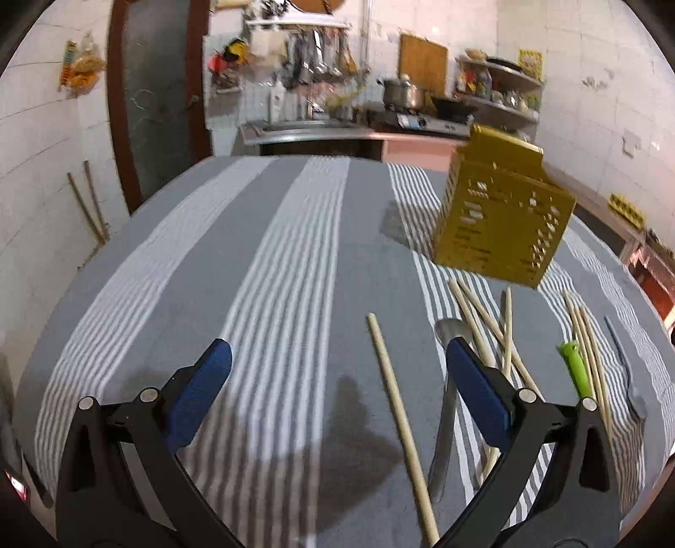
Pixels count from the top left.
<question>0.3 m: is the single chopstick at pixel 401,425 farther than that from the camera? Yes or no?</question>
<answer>No</answer>
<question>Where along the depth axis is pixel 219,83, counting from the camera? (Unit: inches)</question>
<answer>I'd estimate 37 in.</answer>
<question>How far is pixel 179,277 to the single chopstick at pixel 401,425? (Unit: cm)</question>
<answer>26 cm or so.</answer>
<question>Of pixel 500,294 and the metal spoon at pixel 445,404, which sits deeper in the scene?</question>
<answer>Farther: pixel 500,294</answer>
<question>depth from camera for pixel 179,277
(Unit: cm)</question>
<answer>25 cm.</answer>
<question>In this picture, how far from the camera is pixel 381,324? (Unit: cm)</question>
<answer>22 cm.</answer>
